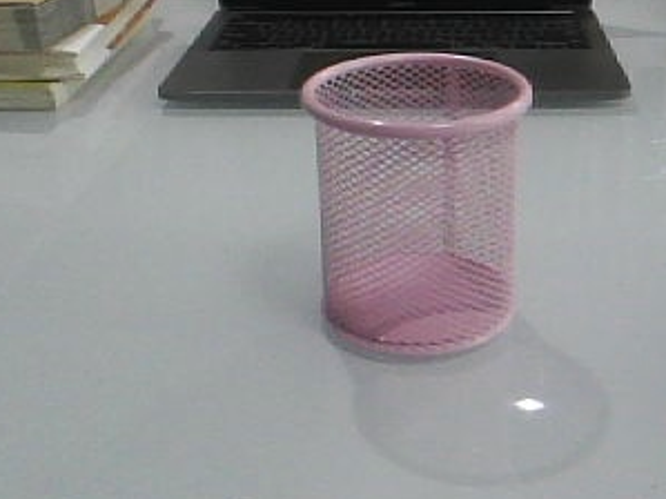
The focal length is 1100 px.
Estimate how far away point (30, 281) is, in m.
0.497
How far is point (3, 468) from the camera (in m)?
0.374
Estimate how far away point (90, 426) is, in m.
0.396
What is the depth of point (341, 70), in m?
0.454
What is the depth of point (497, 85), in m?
0.450
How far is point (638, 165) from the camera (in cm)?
61.7
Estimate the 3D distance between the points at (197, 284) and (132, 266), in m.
0.037
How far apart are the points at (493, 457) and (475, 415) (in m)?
0.025
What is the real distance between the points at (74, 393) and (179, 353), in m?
0.044
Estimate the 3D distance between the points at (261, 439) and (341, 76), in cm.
15.3
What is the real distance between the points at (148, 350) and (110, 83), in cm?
36.5
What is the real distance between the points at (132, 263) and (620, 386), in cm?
23.5
